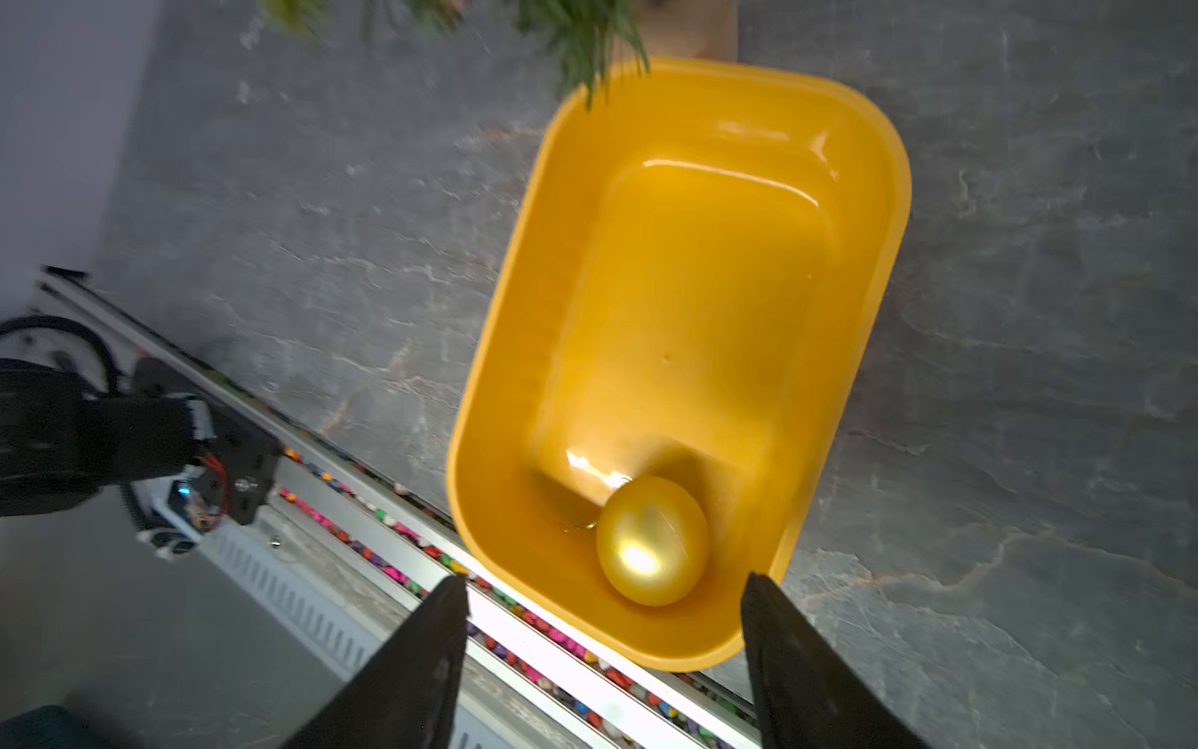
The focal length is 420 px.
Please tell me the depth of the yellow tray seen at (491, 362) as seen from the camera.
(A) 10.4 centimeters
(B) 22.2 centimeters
B
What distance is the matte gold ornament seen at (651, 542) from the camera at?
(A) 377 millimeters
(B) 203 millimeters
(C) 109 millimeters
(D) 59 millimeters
B
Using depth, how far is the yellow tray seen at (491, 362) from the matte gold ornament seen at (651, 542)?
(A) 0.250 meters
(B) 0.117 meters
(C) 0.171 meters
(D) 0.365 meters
B
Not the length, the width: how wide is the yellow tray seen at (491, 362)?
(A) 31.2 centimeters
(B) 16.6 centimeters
B
